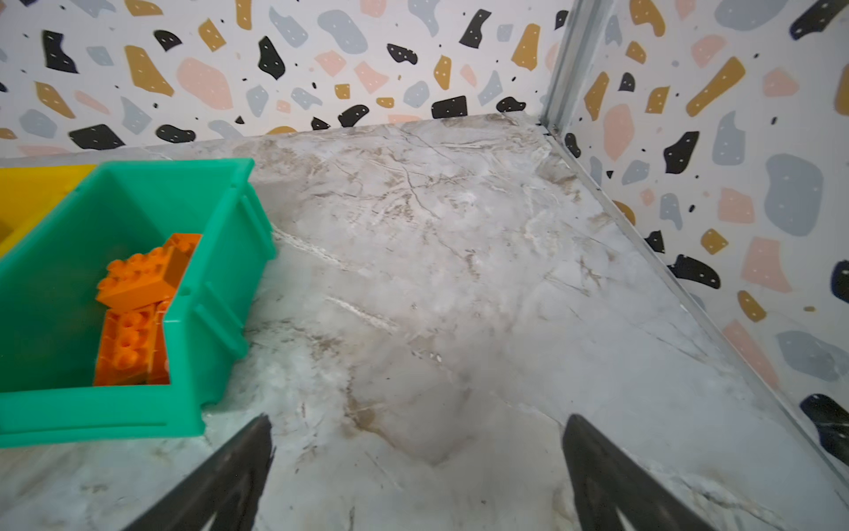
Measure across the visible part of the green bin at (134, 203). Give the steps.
Real span ≈ 19.0 cm
Opposite edges: (133, 162), (139, 436)
Apparent span = √((139 − 133)² + (436 − 162)²) = 274 px
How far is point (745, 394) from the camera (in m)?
0.206
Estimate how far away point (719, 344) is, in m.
0.228
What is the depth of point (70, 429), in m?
0.159
